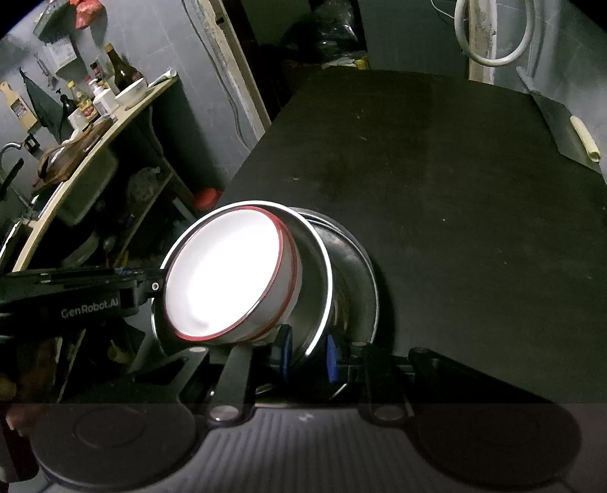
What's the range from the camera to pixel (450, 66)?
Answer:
30.0 inches
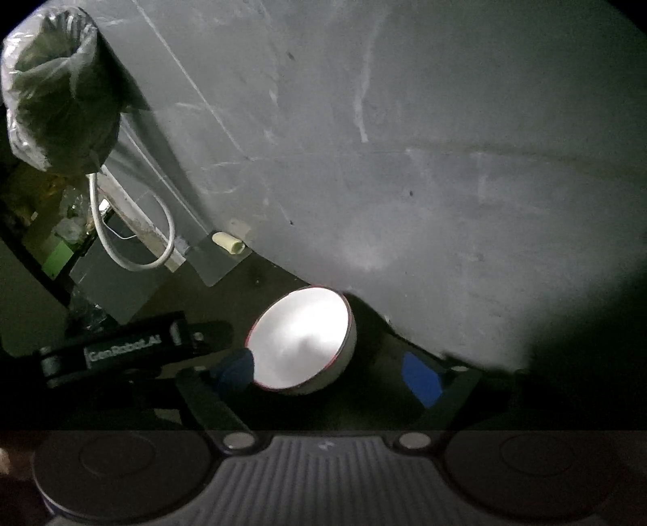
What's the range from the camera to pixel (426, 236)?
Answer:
3.8 inches
